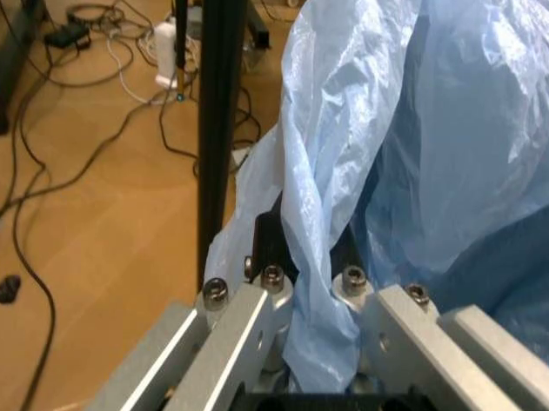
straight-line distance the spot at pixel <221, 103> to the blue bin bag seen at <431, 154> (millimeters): 233
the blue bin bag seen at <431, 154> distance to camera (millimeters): 129
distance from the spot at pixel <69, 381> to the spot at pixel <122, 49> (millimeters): 1074
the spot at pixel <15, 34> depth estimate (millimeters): 1019
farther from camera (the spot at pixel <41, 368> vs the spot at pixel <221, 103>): spot at pixel <41, 368>
